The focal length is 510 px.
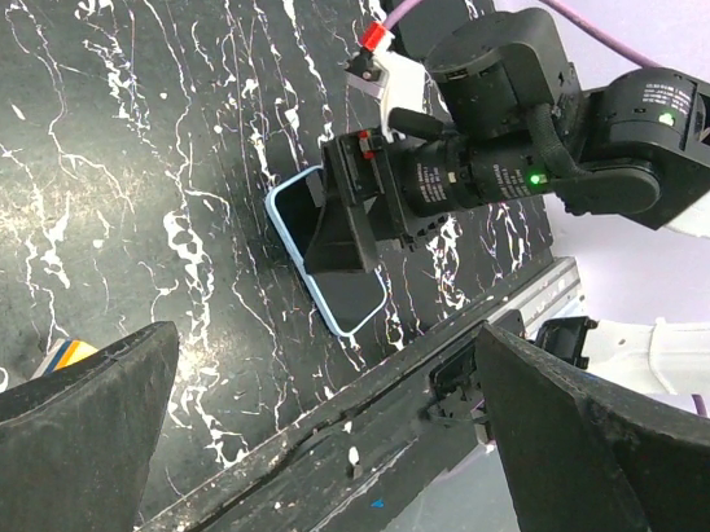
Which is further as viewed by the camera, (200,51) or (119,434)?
(200,51)

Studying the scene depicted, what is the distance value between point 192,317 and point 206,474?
0.396ft

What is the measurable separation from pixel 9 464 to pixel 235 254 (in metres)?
0.349

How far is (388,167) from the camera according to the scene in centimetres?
37.1

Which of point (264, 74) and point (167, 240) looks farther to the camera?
point (264, 74)

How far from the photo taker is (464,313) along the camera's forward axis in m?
0.622

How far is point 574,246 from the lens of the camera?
80.8cm

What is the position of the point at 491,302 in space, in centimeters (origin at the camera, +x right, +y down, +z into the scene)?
(17.6, 4.7, 66.3)

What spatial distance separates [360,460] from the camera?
490mm

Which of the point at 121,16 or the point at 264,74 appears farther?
the point at 264,74

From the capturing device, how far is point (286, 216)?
44.0 cm

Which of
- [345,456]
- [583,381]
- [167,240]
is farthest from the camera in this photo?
[345,456]

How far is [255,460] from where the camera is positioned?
41.1 centimetres

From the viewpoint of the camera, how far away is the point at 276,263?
0.440 m

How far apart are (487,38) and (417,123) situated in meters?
0.089

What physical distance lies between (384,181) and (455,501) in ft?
1.312

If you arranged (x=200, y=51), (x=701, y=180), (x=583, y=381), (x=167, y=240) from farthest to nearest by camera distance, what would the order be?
(x=200, y=51)
(x=167, y=240)
(x=701, y=180)
(x=583, y=381)

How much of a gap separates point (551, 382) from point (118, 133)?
351 mm

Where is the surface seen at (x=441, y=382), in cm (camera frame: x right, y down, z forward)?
(9.6, 13.0, 57.1)

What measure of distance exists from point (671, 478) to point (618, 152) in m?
0.262

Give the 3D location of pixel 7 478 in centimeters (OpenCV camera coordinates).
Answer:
(-5.0, 3.0, 6.9)

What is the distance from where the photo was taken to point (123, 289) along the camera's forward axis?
0.351 meters

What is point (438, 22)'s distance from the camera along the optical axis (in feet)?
2.050
